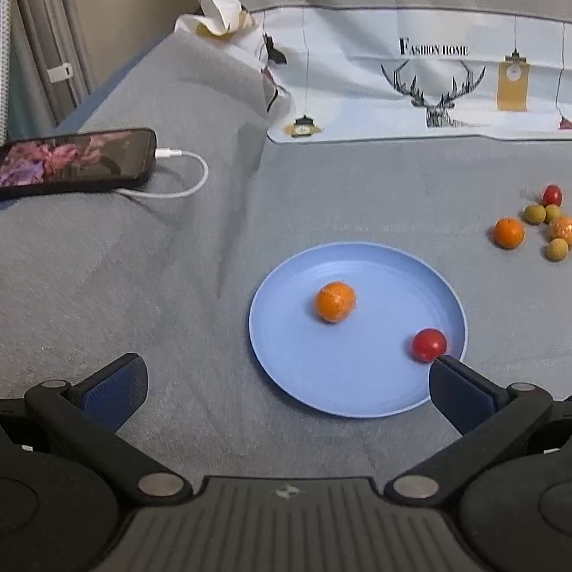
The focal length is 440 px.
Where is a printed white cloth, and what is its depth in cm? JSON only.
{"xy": [508, 85], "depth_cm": 67.6}
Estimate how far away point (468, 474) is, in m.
0.061
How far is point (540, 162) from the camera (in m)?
0.589
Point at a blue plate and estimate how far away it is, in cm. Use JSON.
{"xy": [303, 377], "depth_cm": 35.9}
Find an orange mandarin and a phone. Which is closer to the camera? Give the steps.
Orange mandarin: pixel (335, 302), depth ~ 39.0 cm
Phone: pixel (66, 162), depth ~ 32.2 cm
Depths: 32.2 < 39.0
Closer: phone
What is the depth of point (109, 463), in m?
0.064
